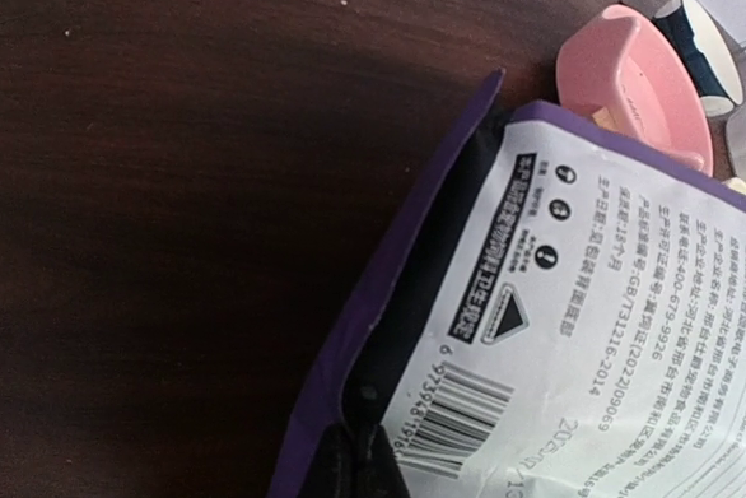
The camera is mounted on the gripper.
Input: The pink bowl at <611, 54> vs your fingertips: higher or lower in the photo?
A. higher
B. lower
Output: A
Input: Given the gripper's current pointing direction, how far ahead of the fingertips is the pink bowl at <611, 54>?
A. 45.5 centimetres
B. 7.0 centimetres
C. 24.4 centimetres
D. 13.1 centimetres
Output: D
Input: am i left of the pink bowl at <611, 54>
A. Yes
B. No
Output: A
